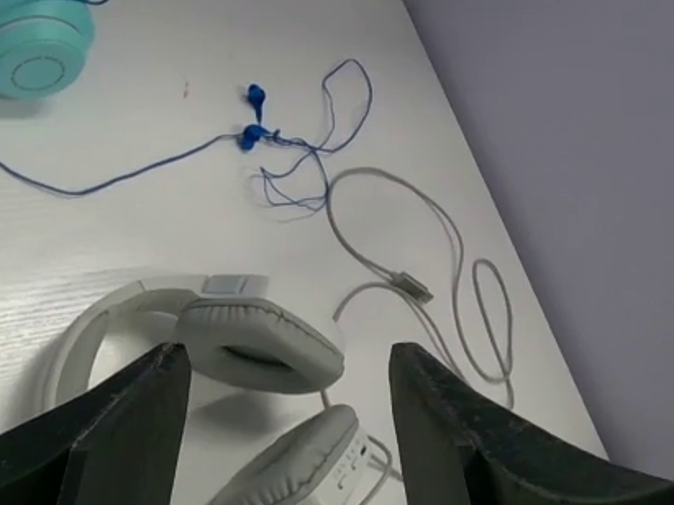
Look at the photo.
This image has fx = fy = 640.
Please report the distance between the fingertips and the headphones at (20, 45). A rough figure will do.
Answer:
13 inches
